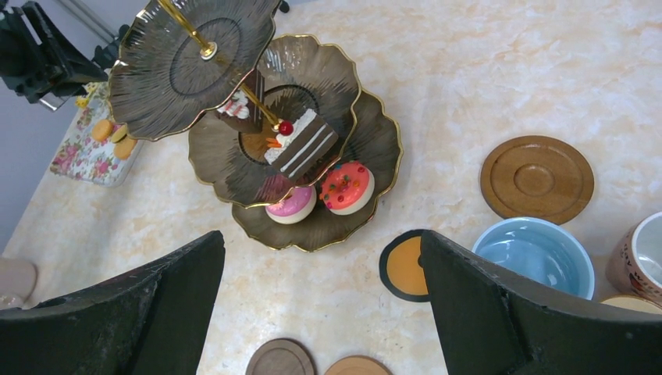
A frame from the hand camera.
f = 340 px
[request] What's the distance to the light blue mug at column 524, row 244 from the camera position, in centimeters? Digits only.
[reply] 33.9
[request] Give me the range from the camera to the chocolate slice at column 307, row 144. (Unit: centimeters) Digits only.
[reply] 31.0
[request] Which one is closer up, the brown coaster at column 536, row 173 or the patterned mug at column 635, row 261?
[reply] patterned mug
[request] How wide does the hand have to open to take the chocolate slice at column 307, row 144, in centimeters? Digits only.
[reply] 3.4
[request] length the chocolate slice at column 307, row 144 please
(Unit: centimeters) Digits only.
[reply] 6.2
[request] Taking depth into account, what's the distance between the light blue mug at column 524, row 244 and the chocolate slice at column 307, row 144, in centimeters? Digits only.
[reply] 24.0
